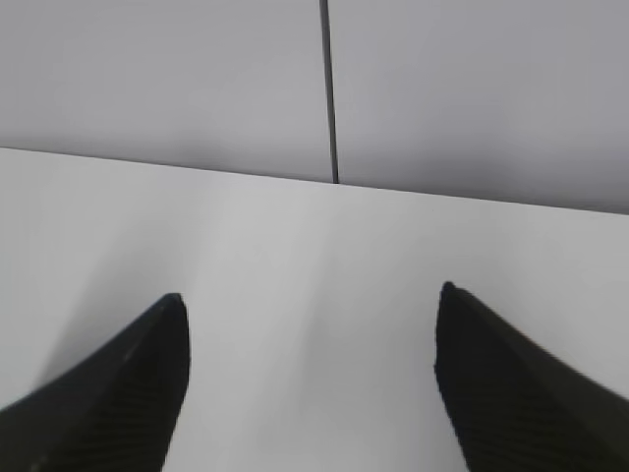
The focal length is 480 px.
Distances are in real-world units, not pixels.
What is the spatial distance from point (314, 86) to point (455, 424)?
21.4 cm

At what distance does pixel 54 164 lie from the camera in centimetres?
36.2

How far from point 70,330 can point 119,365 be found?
0.231 meters

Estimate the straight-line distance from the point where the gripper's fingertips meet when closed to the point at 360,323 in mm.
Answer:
155

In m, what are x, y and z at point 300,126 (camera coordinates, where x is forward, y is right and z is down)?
(0.313, -0.011, -0.059)

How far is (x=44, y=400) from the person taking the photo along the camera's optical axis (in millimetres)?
75

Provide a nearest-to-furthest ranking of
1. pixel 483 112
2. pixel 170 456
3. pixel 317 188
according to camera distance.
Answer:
pixel 170 456
pixel 483 112
pixel 317 188

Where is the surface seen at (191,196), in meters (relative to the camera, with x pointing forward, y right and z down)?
(0.333, -0.087, -0.015)

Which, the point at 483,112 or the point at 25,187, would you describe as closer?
the point at 483,112

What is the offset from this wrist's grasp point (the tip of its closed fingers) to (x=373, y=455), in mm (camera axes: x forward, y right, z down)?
(111, 29, 88)

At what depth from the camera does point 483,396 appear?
0.092 meters

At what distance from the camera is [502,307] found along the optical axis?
0.268m

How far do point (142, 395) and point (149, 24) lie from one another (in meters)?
0.233

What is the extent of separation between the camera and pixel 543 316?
263 millimetres

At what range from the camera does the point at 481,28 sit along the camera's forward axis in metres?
0.234

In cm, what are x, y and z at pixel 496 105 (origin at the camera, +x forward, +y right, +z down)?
(27.3, 10.1, -6.3)

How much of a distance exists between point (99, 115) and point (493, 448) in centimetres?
33.6

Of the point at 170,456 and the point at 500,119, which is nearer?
the point at 170,456

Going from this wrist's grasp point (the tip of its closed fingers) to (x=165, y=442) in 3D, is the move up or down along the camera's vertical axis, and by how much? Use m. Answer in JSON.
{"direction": "down", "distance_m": 0.022}

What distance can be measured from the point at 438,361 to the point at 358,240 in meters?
0.184

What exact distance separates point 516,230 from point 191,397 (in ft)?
0.690

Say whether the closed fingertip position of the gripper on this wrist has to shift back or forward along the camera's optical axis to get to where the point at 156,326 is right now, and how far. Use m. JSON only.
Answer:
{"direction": "back", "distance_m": 0.023}

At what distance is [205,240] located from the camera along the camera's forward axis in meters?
0.311

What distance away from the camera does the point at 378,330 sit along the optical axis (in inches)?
10.50

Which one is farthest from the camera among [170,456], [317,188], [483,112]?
[317,188]

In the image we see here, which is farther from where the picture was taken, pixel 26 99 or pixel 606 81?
pixel 26 99

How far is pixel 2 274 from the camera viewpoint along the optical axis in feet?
1.019
